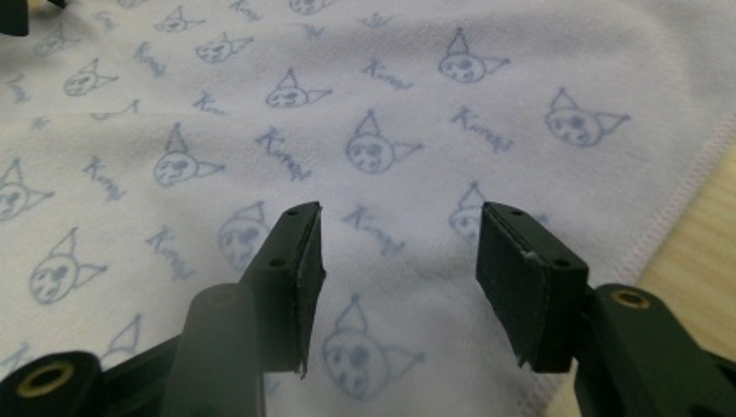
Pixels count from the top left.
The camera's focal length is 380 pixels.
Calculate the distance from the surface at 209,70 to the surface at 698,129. 21.7 centimeters.
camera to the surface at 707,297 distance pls 11.1 centimeters.
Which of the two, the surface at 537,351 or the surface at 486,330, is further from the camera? The surface at 486,330.
